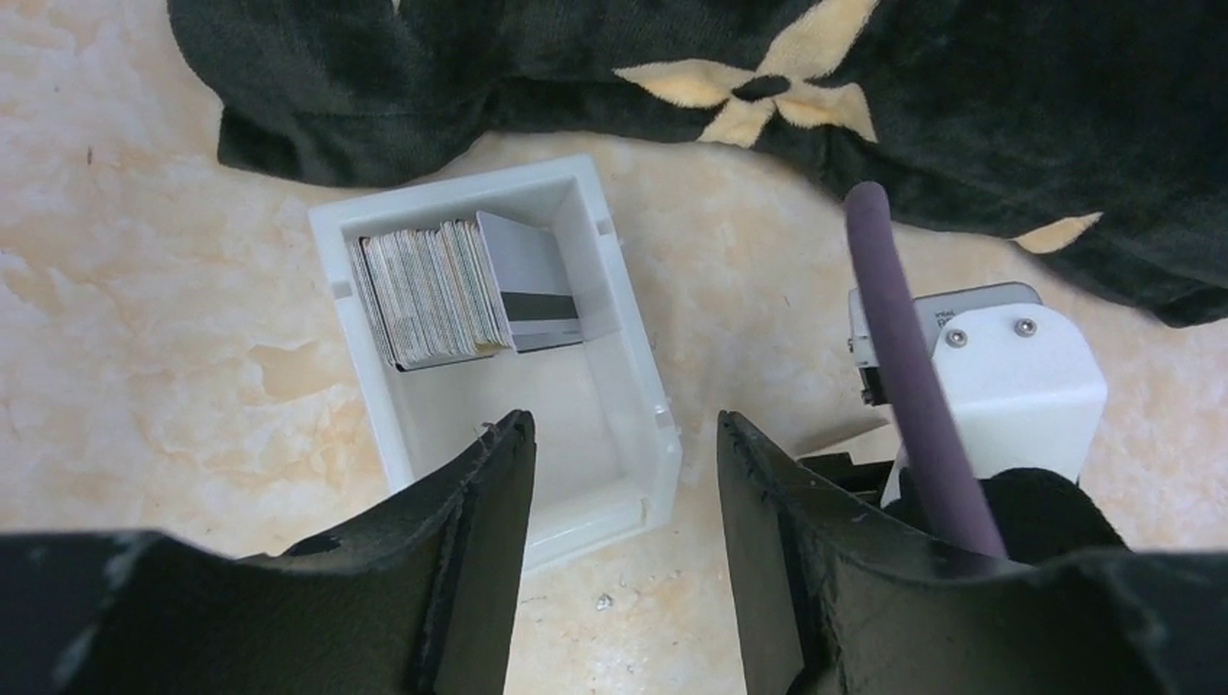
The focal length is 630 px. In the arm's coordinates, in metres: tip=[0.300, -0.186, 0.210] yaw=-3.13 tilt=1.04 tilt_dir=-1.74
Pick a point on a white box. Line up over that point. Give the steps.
White box: pixel (590, 391)
Spot straight below the gripper: (520, 435)
Offset right in the image ≈ 0.038 m
Offset up in the image ≈ 0.025 m
Image right, in the arm's axes = (cos(yaw), sin(yaw)) = (cos(-3.13), sin(-3.13)) = (-1.000, -0.012)
Image up, in the arm's axes = (-sin(yaw), cos(yaw)) = (0.012, -1.000)
Move = offset right × image right + offset up × image up = 0.038 × (-1.000, -0.012) + 0.025 × (0.012, -1.000) = (-0.038, -0.025) m
Target = tip + move = (0.300, -0.186) + (-0.038, -0.025) = (0.262, -0.211) m
Length of the move = √((-0.038)² + (-0.025)²) = 0.045 m
Lined up before the move (within 0.02 m)? 0.045 ≥ 0.02, so no
